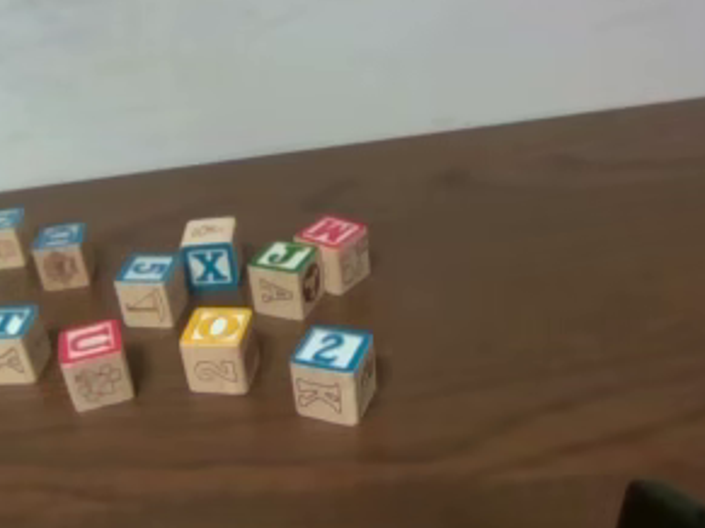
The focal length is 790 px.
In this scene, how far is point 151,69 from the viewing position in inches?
22.60

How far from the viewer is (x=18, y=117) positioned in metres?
0.579

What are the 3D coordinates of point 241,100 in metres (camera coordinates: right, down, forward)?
(-0.085, -0.124, 0.595)

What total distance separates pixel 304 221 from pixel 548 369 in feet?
0.655

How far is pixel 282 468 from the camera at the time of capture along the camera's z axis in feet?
1.090

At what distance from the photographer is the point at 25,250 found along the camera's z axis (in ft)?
1.627

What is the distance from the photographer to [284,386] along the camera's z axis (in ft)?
1.239

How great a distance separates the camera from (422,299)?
0.434 metres

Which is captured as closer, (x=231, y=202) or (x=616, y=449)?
(x=616, y=449)

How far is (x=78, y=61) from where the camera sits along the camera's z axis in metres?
0.564

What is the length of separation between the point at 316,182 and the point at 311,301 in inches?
6.22

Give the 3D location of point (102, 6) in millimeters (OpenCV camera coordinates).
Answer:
(-179, -187, 548)

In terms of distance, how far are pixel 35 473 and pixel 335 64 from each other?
375 millimetres

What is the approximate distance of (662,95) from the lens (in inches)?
24.94

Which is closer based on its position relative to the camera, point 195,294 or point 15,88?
point 195,294

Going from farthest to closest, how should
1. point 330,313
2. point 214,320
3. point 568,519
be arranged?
1. point 330,313
2. point 214,320
3. point 568,519

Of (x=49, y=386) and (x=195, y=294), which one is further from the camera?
(x=195, y=294)

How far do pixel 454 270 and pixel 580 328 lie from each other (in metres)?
0.078

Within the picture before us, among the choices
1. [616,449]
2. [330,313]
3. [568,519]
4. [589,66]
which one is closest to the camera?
[568,519]

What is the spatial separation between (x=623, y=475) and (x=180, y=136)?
407 millimetres

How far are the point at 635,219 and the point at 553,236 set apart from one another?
48 millimetres

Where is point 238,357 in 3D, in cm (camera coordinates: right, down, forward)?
(-5.3, 4.3, 36.2)

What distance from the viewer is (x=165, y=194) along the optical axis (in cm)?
57.2
